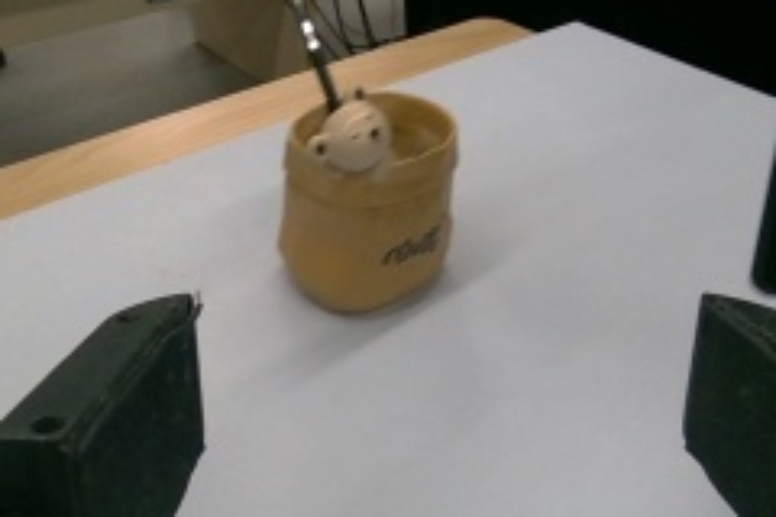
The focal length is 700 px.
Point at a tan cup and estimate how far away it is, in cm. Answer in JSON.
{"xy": [370, 205], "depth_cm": 29.2}
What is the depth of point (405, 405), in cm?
29.2
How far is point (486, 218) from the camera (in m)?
0.396
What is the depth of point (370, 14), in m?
1.842
